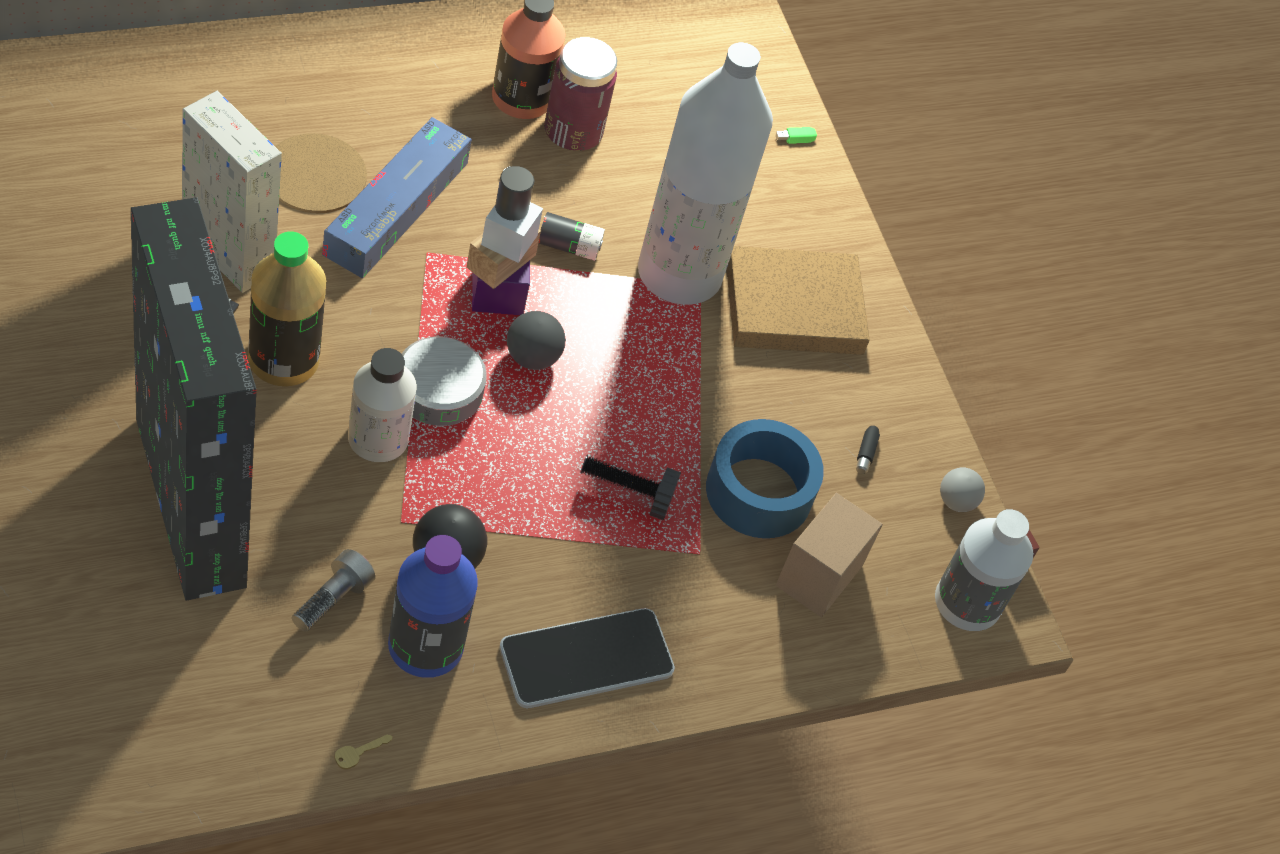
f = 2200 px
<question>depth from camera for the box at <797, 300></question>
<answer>7.2 feet</answer>
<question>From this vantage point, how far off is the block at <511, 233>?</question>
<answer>6.8 feet</answer>
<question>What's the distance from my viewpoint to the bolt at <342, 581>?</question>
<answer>6.3 feet</answer>
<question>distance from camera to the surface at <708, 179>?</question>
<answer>6.7 feet</answer>
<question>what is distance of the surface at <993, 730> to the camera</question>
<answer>9.9 feet</answer>
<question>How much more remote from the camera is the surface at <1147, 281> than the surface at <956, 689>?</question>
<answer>4.9 feet</answer>
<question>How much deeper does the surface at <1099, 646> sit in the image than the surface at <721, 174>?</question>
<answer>3.5 feet</answer>
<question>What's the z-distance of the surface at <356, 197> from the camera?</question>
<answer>7.1 feet</answer>
